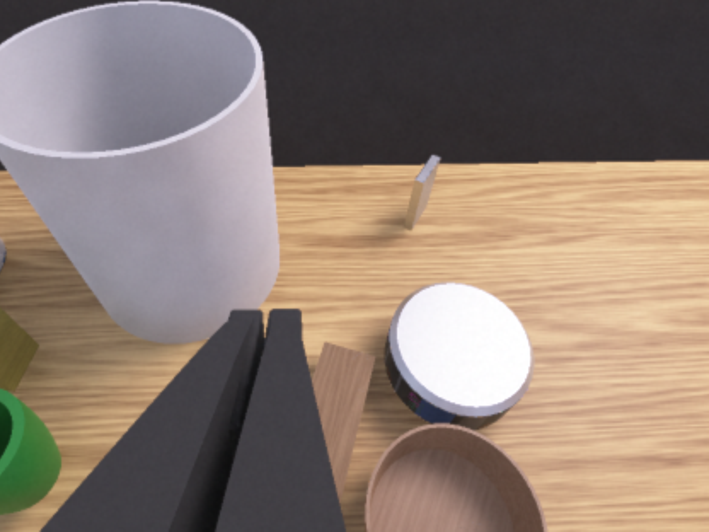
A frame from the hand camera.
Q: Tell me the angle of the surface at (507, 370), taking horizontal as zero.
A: approximately 0 deg
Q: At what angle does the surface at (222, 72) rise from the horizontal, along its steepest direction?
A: approximately 90 deg
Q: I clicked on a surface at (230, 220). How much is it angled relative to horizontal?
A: approximately 90 deg
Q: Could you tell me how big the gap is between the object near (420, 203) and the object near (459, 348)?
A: approximately 6.8 centimeters
